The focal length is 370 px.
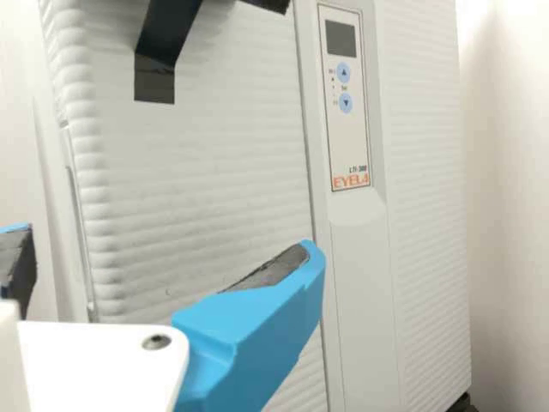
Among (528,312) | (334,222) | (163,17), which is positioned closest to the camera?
(163,17)

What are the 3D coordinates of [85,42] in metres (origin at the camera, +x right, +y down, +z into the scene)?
(-0.073, -0.062, 0.143)

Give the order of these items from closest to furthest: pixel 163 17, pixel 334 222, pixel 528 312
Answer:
pixel 163 17 < pixel 334 222 < pixel 528 312

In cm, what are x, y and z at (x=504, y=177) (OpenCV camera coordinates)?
(19.3, -2.4, 32.2)

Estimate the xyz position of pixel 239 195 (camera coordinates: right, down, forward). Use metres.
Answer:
(-0.018, -0.005, 0.178)

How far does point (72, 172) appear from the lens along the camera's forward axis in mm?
155

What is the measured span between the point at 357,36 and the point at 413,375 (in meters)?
0.228

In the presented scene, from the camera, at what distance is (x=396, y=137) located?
241 millimetres

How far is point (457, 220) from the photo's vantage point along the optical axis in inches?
11.37

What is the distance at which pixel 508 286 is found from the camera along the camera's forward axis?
0.334 metres

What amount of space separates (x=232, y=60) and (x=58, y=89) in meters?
0.074

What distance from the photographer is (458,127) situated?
28.3cm

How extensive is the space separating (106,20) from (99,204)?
7.1 cm

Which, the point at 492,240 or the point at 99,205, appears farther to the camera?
the point at 492,240

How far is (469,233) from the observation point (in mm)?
357

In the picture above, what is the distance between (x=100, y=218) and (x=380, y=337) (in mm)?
183

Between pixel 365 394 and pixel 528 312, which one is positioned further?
pixel 528 312

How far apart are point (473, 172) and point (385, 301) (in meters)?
0.175

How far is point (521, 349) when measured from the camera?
0.332m

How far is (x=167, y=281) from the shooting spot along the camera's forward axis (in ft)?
0.530

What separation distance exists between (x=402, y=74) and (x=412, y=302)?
0.503 feet

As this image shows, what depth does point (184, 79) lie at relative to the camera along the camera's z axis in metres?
0.162

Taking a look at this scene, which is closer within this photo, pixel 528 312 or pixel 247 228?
pixel 247 228
